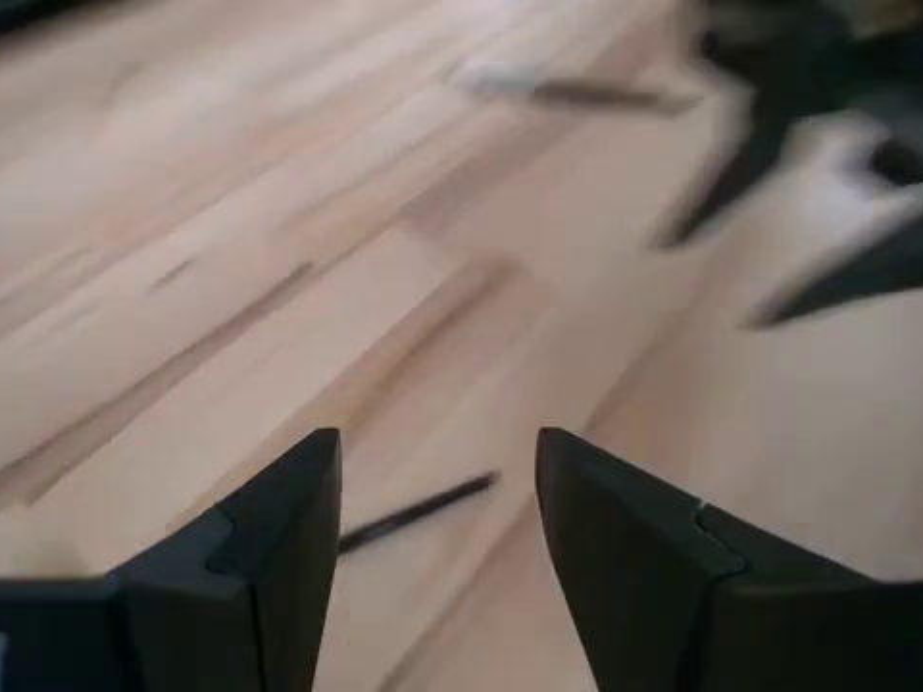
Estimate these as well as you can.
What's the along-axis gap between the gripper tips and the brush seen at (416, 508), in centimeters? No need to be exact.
about 11 centimeters
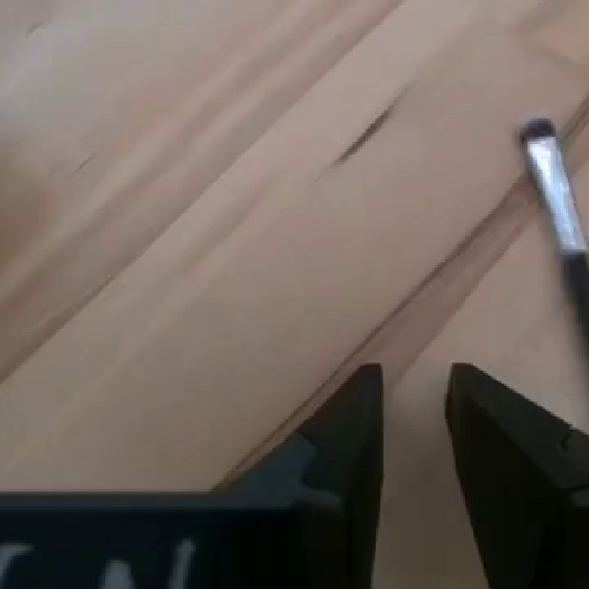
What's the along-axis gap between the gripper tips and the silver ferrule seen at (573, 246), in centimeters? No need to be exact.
about 2 centimeters
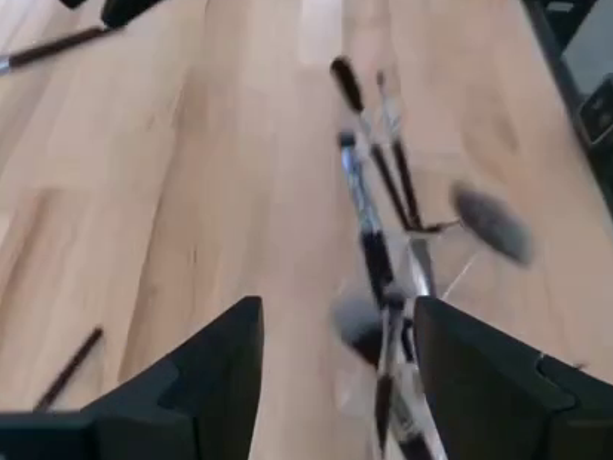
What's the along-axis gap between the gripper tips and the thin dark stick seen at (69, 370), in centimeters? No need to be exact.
about 13 centimeters
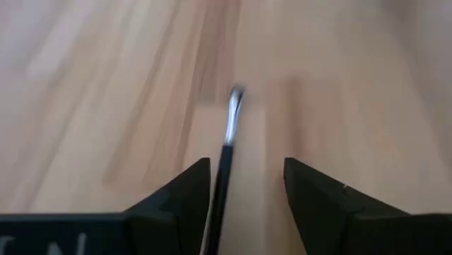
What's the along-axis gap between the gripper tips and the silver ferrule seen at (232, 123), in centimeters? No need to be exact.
about 3 centimeters
